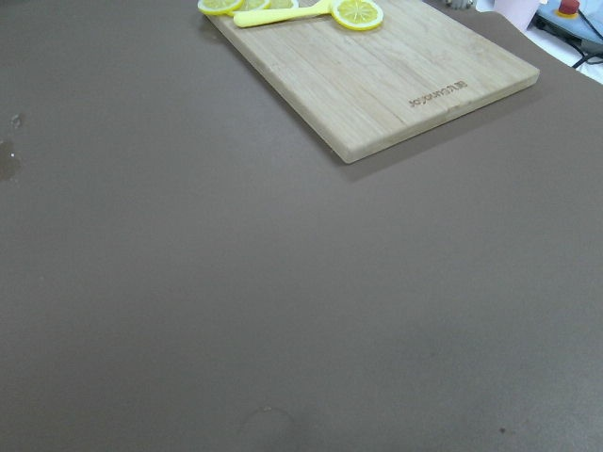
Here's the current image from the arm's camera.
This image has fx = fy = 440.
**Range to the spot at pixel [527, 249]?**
about 12.8 in

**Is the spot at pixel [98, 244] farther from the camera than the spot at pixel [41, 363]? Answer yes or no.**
yes

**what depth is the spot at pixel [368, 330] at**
about 11.1 in

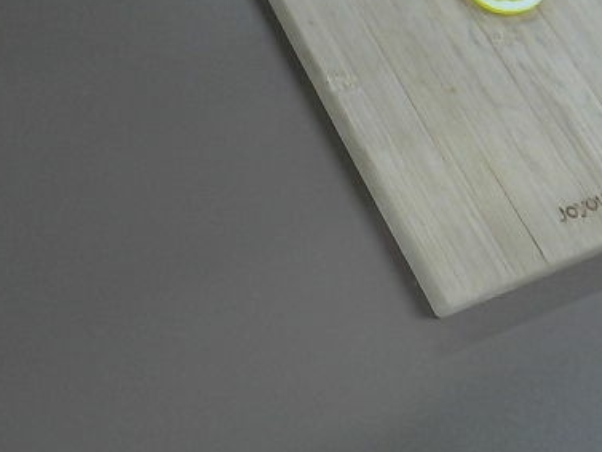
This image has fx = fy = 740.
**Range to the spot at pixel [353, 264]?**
about 15.2 in

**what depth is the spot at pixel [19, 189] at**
about 15.3 in

